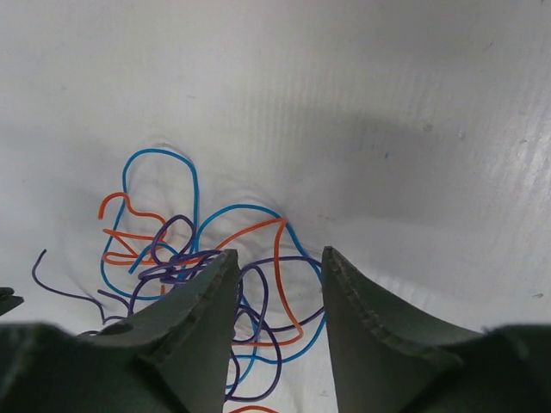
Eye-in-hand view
If I drew a straight line from the point at (437, 183) to the point at (11, 246), how long would it be (mm)? Tell me briefly.
About 298 mm.
Estimate depth: the point at (11, 246). In mm, please. Tell me briefly.
Maybe 279 mm.
I want to know how far the point at (486, 215) is from the camera. In mm, please. Answer in a sentence.
That's 136 mm.
Estimate depth: the point at (21, 181). In mm, please. Tell me briefly.
Somewhere near 252 mm.
